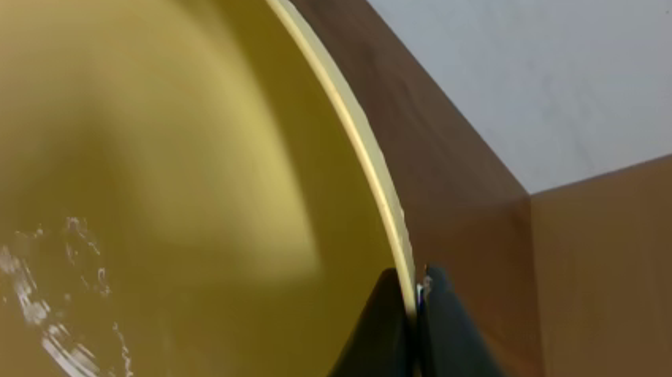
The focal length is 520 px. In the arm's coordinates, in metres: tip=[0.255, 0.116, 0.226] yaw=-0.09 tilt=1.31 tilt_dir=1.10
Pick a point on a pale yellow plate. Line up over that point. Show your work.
Pale yellow plate: pixel (105, 138)
Going straight down, the gripper lands at: (111, 375)
Error right in the picture ≈ -0.036 m
Error up in the picture ≈ 0.049 m
Picture right, in the arm's axes = (cos(yaw), sin(yaw)) = (cos(-0.09), sin(-0.09)) = (0.996, -0.090)
Picture up, in the arm's axes = (-sin(yaw), cos(yaw)) = (0.090, 0.996)
Move = error right · picture right + error up · picture up = -0.036 · (0.996, -0.090) + 0.049 · (0.090, 0.996) = (-0.031, 0.052) m
Goal = tip + move = (0.255, 0.116) + (-0.031, 0.052) = (0.224, 0.168) m
Length of the move = √((-0.031)² + 0.052²) = 0.061 m
Lined up to begin with (within 0.02 m)? 0.061 ≥ 0.02, so no
